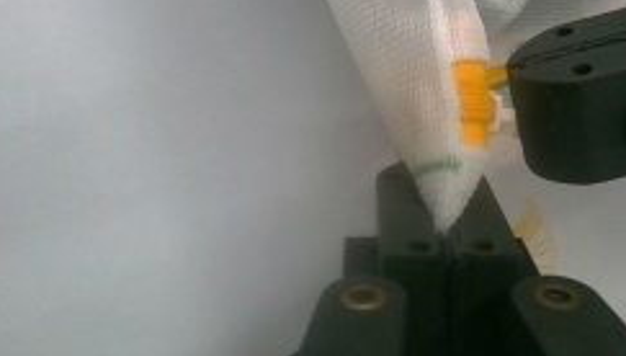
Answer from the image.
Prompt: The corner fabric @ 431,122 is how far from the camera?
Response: That's 10 centimeters.

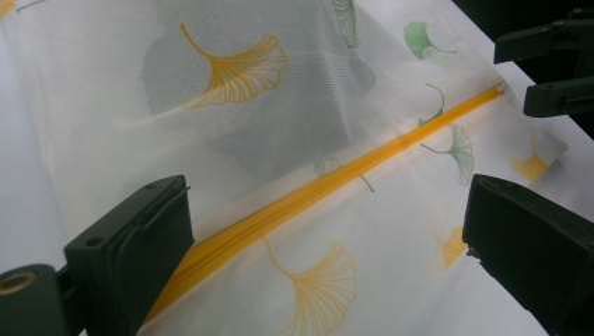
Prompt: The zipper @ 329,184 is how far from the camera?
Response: That's 21 centimeters.

